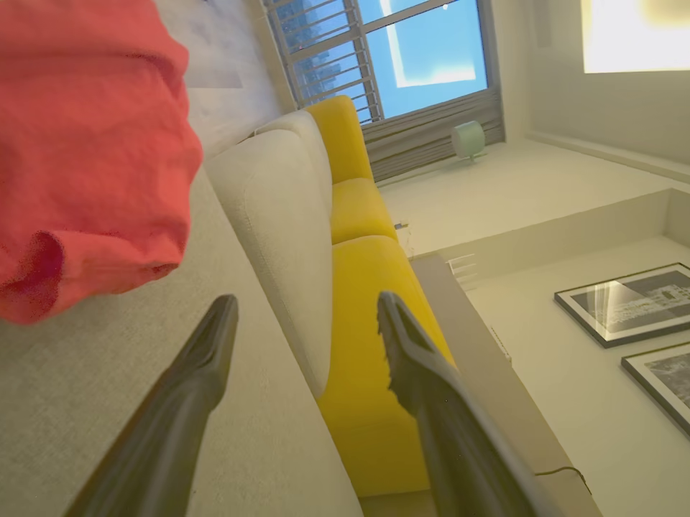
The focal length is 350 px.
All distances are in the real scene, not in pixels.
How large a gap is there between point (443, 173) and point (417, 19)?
156.9cm

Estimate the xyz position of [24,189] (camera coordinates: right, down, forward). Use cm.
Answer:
(-12.6, -2.8, 12.3)

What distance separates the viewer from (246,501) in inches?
10.95

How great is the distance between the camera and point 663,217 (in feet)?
7.037

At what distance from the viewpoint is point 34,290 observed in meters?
0.121

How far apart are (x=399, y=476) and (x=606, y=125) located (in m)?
3.191

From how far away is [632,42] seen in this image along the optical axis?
229.5 cm

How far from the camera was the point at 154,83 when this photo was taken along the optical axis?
7.10 inches

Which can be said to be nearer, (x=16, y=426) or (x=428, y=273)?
(x=16, y=426)

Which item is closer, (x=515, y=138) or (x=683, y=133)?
(x=683, y=133)

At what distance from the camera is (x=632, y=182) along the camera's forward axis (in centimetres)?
227.0

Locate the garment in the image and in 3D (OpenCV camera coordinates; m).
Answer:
[3, 144], at (-0.126, -0.043, 0.115)

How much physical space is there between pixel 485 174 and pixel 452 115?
3.246ft

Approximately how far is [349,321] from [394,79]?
337.9 cm

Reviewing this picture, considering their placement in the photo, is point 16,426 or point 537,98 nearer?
point 16,426

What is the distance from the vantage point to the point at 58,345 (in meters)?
0.159

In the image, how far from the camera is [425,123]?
3737mm

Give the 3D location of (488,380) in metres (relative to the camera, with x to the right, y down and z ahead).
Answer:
(0.490, 0.421, 1.238)
